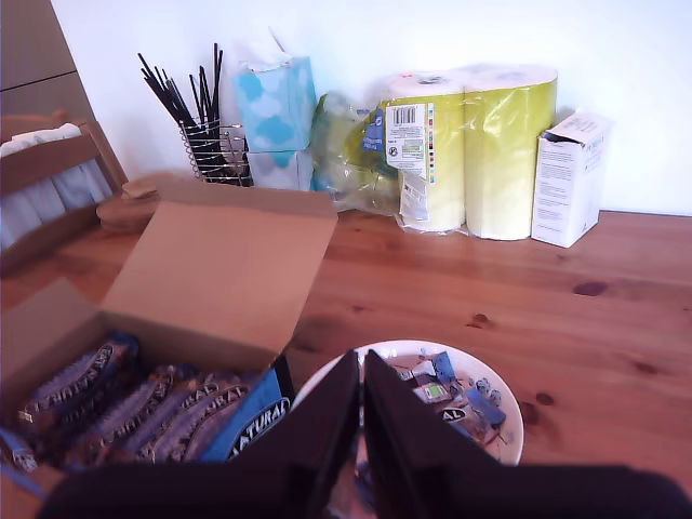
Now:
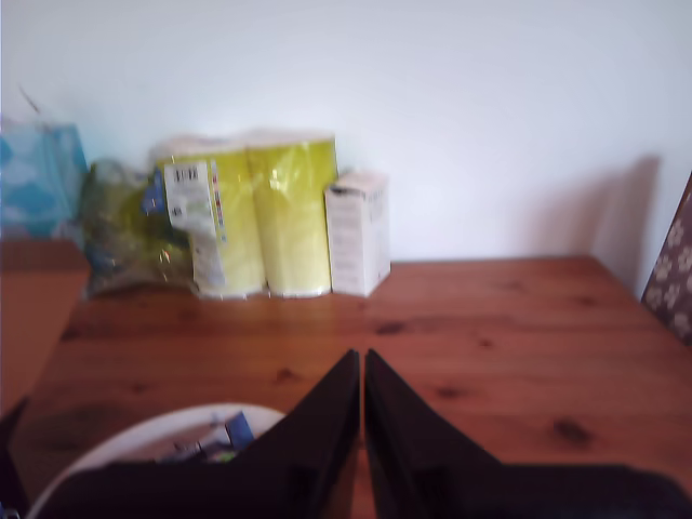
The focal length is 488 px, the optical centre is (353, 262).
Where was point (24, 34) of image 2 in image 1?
out of view
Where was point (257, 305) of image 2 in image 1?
[455, 244]
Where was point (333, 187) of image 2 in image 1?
[550, 135]
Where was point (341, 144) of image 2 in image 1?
[562, 83]
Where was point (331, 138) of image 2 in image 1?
[553, 80]
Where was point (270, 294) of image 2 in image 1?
[468, 234]
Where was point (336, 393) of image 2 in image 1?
on the gripper
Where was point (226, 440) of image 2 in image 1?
[433, 373]
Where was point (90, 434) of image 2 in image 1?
[323, 340]
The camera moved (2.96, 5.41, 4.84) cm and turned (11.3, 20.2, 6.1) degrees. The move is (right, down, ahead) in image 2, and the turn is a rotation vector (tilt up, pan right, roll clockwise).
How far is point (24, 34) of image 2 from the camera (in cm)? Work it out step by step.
Match in image 1: out of view, so can't triangulate
Estimated depth ≈ 68.0 cm
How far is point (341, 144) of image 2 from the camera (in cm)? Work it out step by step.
Match in image 1: (562, 83)
Lens distortion: small
With the camera's turn undone = (562, 83) rotated by (-11.3, -20.2, -6.1) degrees = (360, 186)
Parallax in y = 186 − 144 = 42 px
Pixels from centre = 186 − 262 = -76 px
Depth = (focal length × move down − pixels from centre × move ahead) / parallax = (488 × 5.41 − (-76) × 4.84) / 42 = (2640.08 − (-367.84)) / 42 = 3007.92 / 42 = 71.6 cm
